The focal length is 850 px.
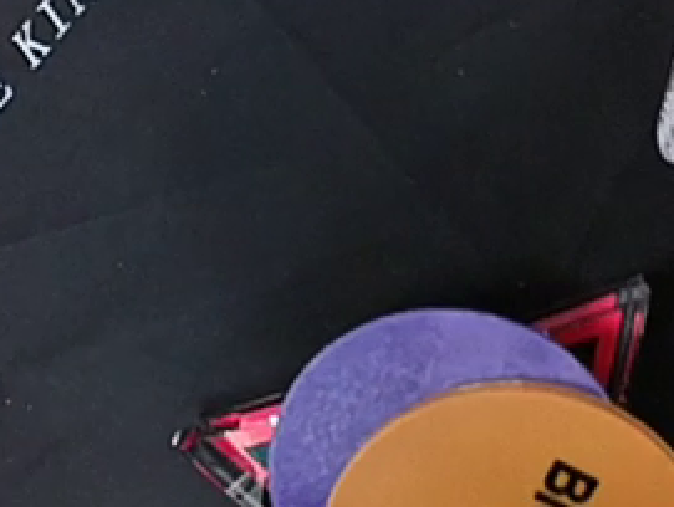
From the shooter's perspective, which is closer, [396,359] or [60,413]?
[396,359]

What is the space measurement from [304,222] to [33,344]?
50mm

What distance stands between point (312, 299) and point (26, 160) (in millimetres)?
51

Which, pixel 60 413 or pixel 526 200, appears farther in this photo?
pixel 60 413

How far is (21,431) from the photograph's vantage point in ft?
0.43

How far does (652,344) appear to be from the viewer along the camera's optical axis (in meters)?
0.10

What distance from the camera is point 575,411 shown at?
78 mm

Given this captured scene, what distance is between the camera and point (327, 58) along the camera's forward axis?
0.11 meters

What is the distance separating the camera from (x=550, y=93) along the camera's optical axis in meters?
0.11

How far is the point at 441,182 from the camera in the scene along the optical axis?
0.11 m

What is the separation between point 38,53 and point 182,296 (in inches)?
1.75

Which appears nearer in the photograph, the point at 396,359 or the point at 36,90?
the point at 396,359

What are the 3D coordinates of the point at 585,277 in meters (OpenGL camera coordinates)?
(0.032, -0.003, -0.107)

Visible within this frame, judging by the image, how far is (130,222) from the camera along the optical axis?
0.406ft

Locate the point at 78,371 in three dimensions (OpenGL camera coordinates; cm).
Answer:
(-4.1, -1.9, -12.9)

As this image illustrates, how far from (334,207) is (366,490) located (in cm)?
4.4

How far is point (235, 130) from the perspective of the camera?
0.12m

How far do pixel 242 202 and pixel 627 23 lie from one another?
2.27 inches

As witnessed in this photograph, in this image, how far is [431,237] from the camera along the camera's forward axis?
11.2cm

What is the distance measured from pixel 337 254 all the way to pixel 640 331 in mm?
42

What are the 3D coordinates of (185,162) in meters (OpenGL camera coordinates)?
(-0.022, 0.013, -0.120)
